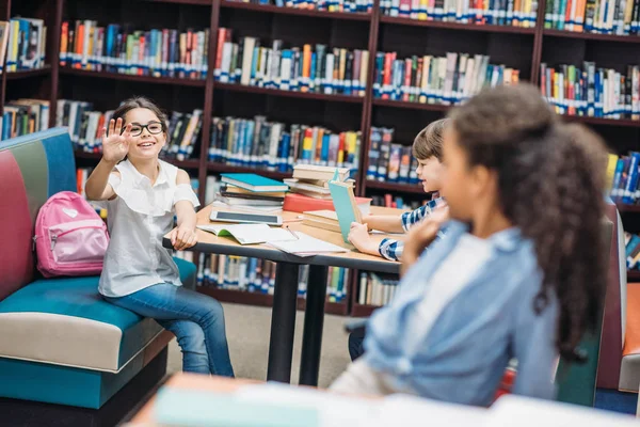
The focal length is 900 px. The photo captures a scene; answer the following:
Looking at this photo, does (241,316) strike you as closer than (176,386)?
No

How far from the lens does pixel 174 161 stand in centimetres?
500

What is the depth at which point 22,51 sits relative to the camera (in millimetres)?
4559

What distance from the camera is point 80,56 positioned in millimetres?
4965

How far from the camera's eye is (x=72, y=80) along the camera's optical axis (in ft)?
17.4

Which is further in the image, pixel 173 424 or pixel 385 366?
pixel 385 366

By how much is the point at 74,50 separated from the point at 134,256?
7.56 feet

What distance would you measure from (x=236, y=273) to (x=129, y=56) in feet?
4.37

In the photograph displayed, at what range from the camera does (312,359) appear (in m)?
3.30

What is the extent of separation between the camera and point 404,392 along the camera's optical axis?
5.08 ft

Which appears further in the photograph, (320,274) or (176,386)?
(320,274)

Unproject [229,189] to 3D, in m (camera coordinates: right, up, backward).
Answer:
(-0.34, 0.09, -3.39)

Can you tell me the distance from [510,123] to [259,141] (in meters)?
3.52

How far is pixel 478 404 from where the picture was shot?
154 centimetres

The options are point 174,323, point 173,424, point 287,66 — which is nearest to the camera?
point 173,424

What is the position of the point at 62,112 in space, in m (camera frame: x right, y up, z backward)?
(-1.43, 0.56, -5.01)

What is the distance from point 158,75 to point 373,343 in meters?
3.63

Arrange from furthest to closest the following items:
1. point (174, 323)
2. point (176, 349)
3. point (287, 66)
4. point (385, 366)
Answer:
point (287, 66) > point (176, 349) > point (174, 323) > point (385, 366)

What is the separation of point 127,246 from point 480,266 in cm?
180

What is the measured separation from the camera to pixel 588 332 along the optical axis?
158 centimetres

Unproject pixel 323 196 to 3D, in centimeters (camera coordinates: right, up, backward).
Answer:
(1, 6, -342)

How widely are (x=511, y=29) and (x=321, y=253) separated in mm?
2460

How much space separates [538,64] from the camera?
4.75 m
